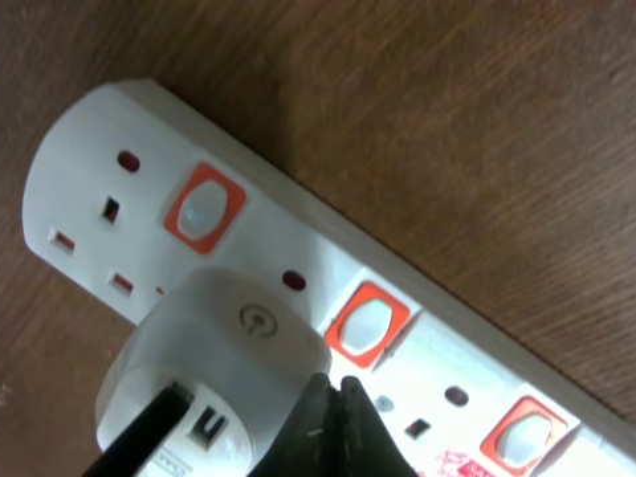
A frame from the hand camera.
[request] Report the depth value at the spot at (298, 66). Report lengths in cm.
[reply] 11.8 cm
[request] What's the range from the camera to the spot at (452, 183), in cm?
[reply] 11.7 cm
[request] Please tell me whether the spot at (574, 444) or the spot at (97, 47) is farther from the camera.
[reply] The spot at (97, 47)
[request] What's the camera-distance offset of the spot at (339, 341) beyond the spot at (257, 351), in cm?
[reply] 2.3 cm
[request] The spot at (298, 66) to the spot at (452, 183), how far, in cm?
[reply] 5.3 cm
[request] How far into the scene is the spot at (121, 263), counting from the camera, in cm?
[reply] 13.2 cm
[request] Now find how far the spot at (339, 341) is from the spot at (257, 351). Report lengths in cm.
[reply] 3.0 cm
